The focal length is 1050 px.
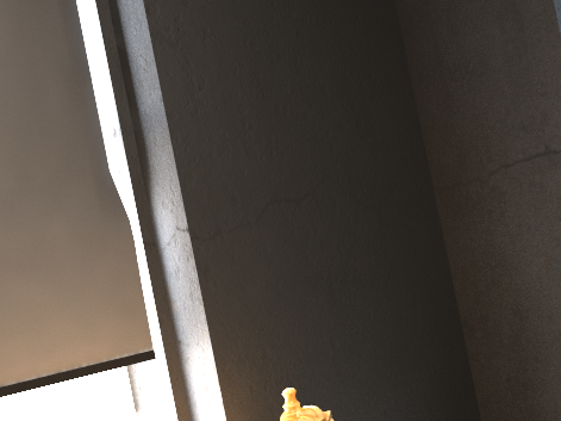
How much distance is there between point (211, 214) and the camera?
339 cm

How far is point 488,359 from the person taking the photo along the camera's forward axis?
154 inches

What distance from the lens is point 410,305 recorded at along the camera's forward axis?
3.85 meters

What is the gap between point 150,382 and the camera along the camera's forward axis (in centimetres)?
356

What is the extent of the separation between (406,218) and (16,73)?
1.51 meters

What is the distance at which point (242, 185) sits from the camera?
348 cm

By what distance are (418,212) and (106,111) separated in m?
1.22

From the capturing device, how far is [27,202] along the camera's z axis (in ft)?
10.7

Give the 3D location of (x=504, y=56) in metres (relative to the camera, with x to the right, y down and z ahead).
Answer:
(0.76, -0.52, 3.67)

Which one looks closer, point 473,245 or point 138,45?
point 138,45

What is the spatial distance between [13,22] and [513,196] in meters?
1.79

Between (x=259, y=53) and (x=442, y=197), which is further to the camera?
(x=442, y=197)

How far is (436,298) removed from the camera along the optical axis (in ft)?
12.9

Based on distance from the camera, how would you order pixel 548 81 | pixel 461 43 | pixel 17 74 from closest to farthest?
pixel 17 74, pixel 548 81, pixel 461 43

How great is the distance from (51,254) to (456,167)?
1531 millimetres

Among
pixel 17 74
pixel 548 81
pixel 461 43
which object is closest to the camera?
pixel 17 74

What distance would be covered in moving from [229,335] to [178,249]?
323 mm

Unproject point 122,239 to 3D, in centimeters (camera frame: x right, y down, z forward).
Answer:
(-52, 9, 342)

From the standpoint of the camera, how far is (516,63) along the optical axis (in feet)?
11.9

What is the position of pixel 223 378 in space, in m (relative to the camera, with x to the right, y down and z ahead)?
(-0.18, 0.53, 3.33)

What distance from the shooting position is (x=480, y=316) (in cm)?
391

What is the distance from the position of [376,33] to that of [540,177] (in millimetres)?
819

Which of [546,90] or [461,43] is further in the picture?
[461,43]
